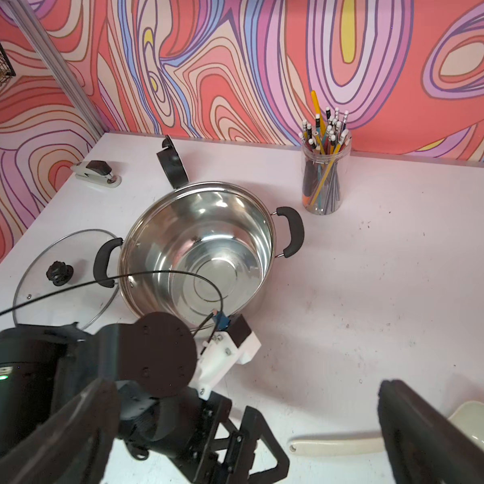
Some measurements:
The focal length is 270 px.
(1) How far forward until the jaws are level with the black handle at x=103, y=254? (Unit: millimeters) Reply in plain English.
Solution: The axial distance from the jaws to the black handle at x=103, y=254 is 331 millimeters.
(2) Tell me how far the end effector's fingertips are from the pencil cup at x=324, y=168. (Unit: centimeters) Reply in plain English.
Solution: Measured at the fingertips, my distance to the pencil cup at x=324, y=168 is 44 centimeters.
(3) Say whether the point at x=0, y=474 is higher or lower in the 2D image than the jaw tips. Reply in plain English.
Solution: The point at x=0, y=474 is lower in the 2D image.
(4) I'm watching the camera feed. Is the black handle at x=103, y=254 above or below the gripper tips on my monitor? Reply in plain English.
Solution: The black handle at x=103, y=254 appears above the gripper tips in the image.
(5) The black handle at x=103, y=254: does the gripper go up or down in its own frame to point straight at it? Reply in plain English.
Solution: To aim directly at the black handle at x=103, y=254, the end effector must shift, in its own frame, down.
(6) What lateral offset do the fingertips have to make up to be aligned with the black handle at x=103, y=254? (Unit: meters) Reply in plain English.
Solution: The arm's lateral step to align the jaws with the black handle at x=103, y=254 is 0.25 meters left.
